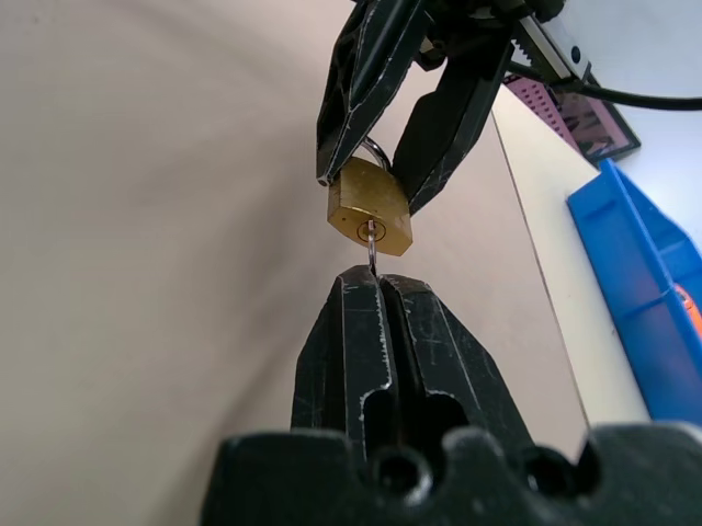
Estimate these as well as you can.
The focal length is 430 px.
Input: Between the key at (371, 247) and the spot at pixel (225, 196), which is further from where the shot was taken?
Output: The spot at pixel (225, 196)
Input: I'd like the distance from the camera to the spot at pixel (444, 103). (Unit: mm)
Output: Approx. 150 millimeters
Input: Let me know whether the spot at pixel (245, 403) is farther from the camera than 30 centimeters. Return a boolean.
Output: False
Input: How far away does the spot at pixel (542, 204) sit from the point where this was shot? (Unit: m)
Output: Approx. 0.432 meters
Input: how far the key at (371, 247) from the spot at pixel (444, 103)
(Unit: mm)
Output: Approx. 65 millimeters
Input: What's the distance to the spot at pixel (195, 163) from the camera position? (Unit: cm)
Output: Approx. 16.8 centimeters
